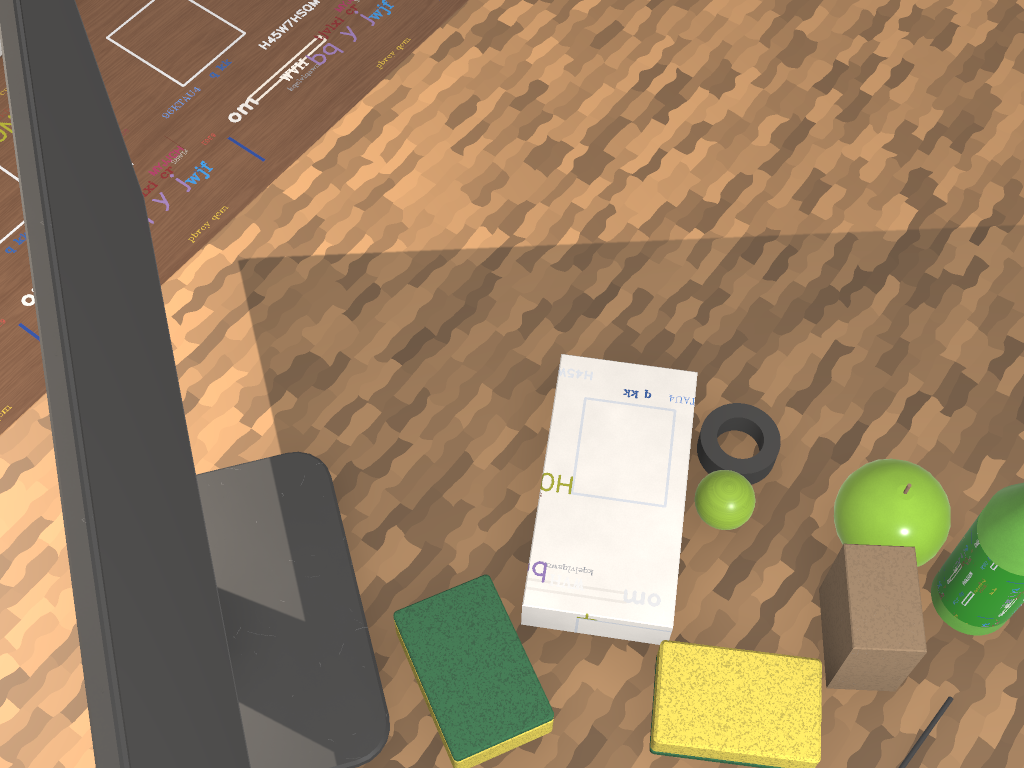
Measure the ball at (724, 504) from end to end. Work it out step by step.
Physical span ≈ 3.8 cm
Edges: (724, 470), (724, 529)
Span in the image = 529 - 470 = 59 px
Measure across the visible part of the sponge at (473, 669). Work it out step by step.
Physical span ≈ 10.4 cm
Edges: (441, 593), (507, 750)
Span in the image = sqrt((507 - 441)^2 + (750 - 593)^2) = 170 px
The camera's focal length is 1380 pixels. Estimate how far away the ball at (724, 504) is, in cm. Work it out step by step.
Distance = focal length * physical span / span in the image = 1380 * 3.8 / 59 = 88.9 cm
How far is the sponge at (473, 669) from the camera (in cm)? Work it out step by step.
Distance = focal length * physical span / span in the image = 1380 * 10.4 / 170 = 84.4 cm
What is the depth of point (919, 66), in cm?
113.7
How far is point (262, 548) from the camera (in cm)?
90.2
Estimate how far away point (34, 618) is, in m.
0.887
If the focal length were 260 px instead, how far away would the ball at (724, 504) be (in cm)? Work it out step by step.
Distance = focal length * physical span / span in the image = 260 * 3.8 / 59 = 16.7 cm
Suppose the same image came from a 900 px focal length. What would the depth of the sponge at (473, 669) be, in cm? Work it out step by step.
Distance = focal length * physical span / span in the image = 900 * 10.4 / 170 = 55.1 cm
